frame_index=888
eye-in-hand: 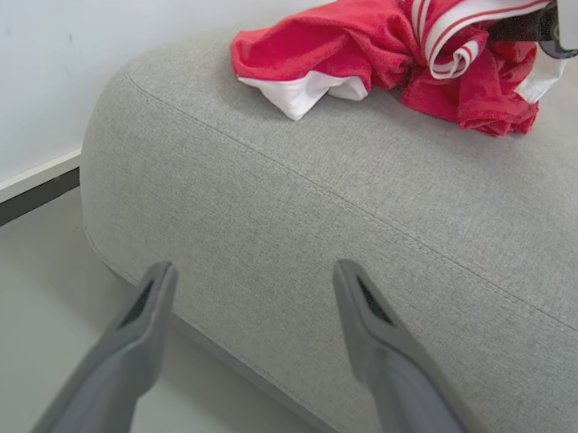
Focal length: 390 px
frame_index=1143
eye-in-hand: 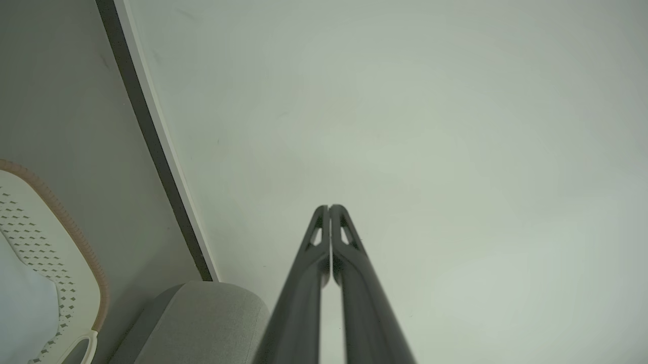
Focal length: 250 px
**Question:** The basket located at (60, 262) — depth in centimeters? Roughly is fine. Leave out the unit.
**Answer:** 35

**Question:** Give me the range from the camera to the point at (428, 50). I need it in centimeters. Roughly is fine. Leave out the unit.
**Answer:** 52

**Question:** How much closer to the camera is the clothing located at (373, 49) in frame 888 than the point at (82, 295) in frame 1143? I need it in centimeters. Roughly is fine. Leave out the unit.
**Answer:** 5

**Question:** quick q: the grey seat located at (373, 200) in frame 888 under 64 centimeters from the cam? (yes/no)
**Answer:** yes

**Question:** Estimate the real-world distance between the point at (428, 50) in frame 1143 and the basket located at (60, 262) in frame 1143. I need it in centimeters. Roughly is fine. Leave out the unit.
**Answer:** 76

